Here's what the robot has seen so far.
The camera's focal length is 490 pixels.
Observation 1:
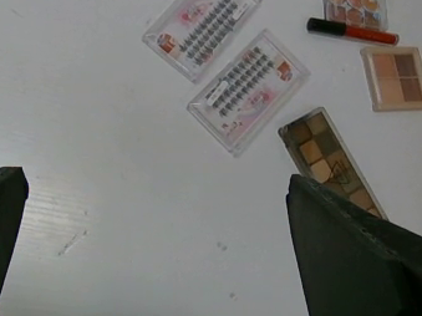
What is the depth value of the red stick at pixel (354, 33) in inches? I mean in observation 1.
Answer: 20.1 inches.
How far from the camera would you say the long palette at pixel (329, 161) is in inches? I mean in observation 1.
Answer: 18.5 inches.
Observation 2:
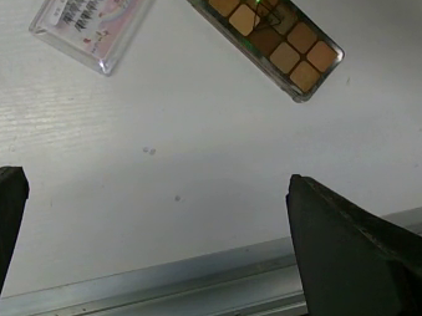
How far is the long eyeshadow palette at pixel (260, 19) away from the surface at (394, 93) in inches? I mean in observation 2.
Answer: 4.9 inches.
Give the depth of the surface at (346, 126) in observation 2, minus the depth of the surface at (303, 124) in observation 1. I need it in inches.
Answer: -3.2 inches.
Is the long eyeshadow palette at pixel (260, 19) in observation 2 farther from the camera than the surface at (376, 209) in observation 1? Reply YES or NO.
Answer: NO.
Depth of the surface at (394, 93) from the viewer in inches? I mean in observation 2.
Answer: 15.6 inches.
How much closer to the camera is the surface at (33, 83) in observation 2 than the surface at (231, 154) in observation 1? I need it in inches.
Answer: 4.3 inches.
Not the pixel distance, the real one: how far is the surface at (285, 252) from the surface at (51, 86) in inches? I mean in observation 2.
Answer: 8.4 inches.
